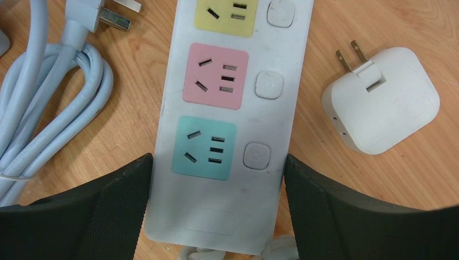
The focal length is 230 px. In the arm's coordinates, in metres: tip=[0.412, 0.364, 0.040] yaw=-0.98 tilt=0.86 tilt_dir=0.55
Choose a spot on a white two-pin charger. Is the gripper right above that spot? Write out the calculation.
White two-pin charger: pixel (381, 100)
Going straight down, the gripper lands at: (218, 159)
Offset right in the image ≈ 0.108 m
Offset up in the image ≈ 0.039 m
Image right, in the arm's axes = (cos(yaw), sin(yaw)) = (cos(-0.98), sin(-0.98)) = (0.557, -0.830)
Image up, in the arm's axes = (-sin(yaw), cos(yaw)) = (0.830, 0.557)
Move = offset right × image right + offset up × image up = 0.108 × (0.557, -0.830) + 0.039 × (0.830, 0.557) = (0.093, -0.068) m
New position = tip + move = (0.412, 0.364) + (0.093, -0.068) = (0.505, 0.296) m
Distance to move = √(0.093² + (-0.068)²) = 0.115 m
Lined up (within 0.02 m)? 0.115 ≥ 0.02, so no
